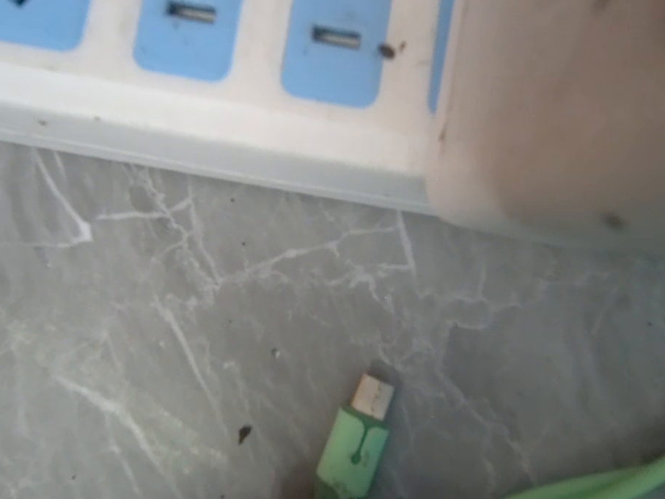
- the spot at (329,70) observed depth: 8 centimetres
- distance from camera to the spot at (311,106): 8 centimetres
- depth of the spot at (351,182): 9 centimetres
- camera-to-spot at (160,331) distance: 10 centimetres
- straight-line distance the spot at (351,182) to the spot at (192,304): 4 centimetres
